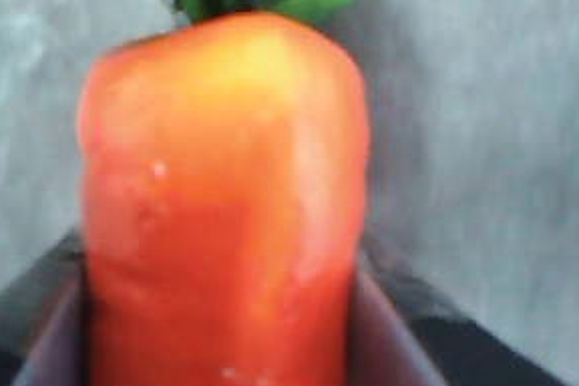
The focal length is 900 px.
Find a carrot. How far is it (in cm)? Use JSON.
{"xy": [224, 129], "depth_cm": 10.4}
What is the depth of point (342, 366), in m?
0.114
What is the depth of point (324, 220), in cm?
10.7
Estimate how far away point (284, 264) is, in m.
0.105
